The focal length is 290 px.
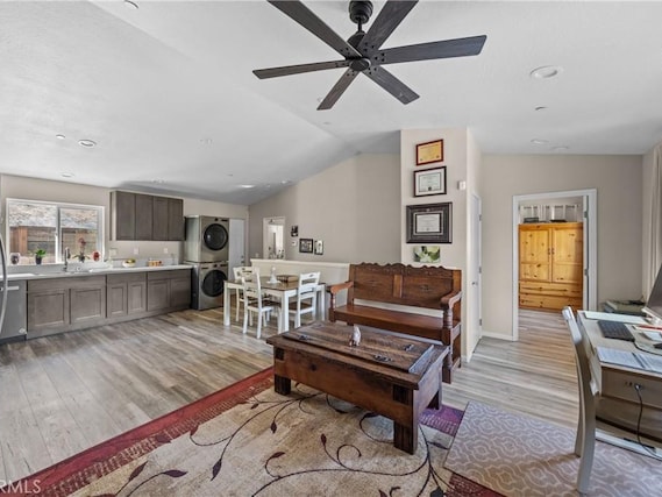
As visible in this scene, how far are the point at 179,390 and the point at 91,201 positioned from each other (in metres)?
4.26

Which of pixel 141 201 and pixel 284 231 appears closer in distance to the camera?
pixel 141 201

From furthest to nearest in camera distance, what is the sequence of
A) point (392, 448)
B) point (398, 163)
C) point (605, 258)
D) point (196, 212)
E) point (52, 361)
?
1. point (196, 212)
2. point (398, 163)
3. point (605, 258)
4. point (52, 361)
5. point (392, 448)

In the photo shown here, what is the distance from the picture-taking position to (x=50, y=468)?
5.65 ft

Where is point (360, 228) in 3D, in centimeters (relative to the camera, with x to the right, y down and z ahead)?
(57, -39, 571)

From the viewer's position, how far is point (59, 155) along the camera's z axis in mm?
3736

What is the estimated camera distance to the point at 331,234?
241 inches

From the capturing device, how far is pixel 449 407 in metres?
2.45

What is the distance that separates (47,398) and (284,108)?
3.74m

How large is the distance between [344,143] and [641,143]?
365 centimetres

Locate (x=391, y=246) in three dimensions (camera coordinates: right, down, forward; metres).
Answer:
(1.11, -0.04, 5.35)

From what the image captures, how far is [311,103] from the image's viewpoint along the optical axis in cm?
318

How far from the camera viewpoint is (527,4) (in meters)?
1.60

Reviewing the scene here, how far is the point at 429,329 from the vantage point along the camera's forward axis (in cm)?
310

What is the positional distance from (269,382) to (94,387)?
1.63 m

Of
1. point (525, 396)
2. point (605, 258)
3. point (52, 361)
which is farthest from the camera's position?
point (605, 258)

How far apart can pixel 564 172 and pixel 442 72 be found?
2.78 m

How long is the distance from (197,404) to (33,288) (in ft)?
11.3

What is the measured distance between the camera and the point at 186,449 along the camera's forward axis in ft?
6.19

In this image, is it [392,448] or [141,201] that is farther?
[141,201]

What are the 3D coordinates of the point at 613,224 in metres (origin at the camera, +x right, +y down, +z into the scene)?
(3.62, -0.31, 3.77)

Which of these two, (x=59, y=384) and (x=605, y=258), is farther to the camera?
(x=605, y=258)

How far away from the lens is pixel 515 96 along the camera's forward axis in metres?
2.53
